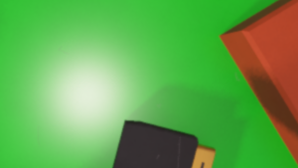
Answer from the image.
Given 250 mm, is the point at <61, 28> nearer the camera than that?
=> Yep.
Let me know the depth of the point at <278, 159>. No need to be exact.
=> The camera is 18 cm from the point at <278, 159>.
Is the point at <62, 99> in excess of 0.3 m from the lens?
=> Nope.
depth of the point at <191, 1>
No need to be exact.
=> About 17 cm from the camera.
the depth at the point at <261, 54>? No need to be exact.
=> Close to 14 cm.
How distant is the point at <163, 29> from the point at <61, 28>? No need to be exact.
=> 4 cm
